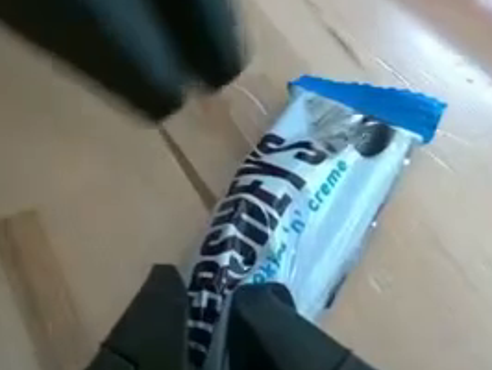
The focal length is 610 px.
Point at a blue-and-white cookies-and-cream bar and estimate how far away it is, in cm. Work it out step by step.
Location: (291, 211)
Endpoints: (208, 233), (334, 300)
Size in the image = sqrt((334 - 208)^2 + (300 - 233)^2) = 143 px
Physical size ≈ 2.5 cm
Distance = focal length * physical size / size in the image = 610 * 2.5 / 143 = 10.7 cm
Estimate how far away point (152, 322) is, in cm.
8.4
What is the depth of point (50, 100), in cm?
12.4
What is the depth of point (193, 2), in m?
0.093
